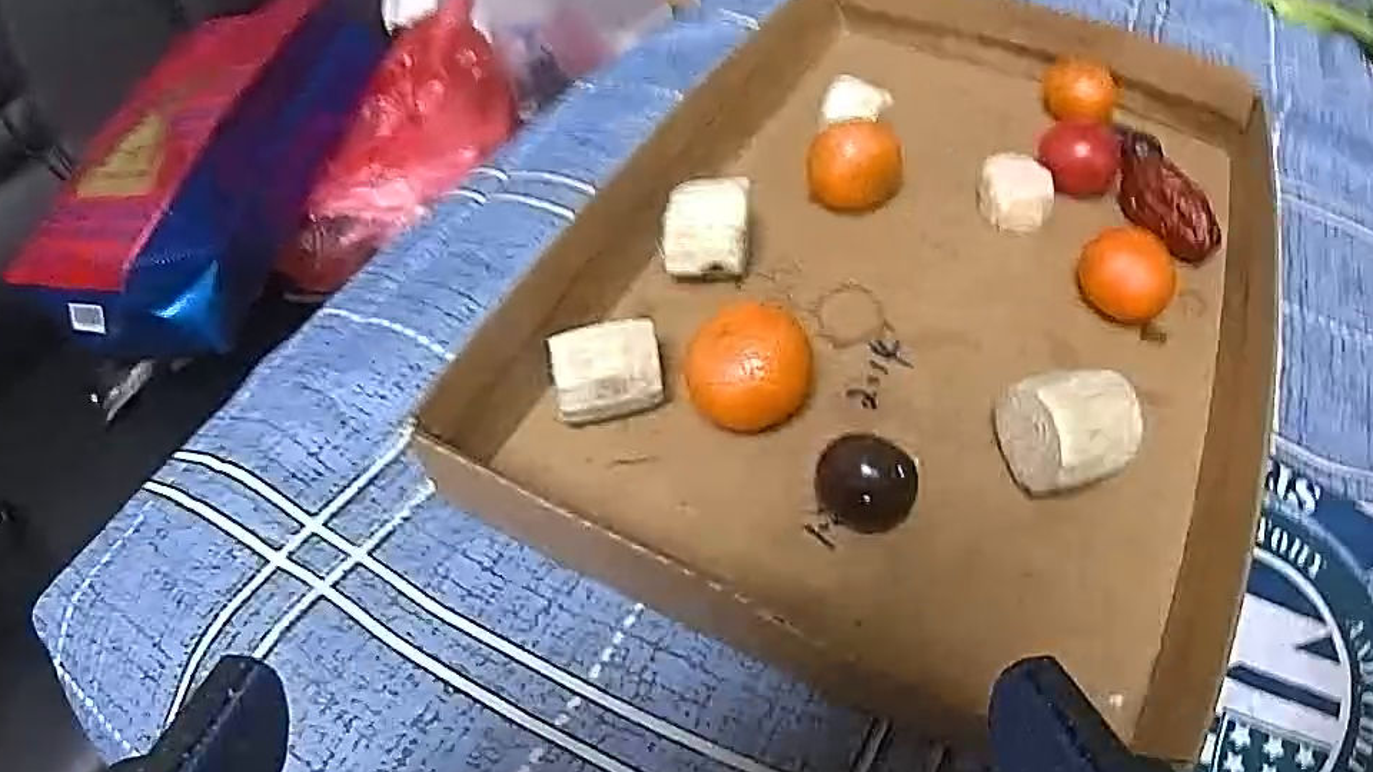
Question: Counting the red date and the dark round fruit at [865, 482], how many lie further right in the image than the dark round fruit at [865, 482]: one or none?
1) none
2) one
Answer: 2

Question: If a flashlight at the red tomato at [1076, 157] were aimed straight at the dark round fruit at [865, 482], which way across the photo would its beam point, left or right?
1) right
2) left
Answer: 2

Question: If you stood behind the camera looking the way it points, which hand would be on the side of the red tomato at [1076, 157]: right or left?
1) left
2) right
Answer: 2

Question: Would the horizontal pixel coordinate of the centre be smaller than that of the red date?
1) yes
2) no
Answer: 1

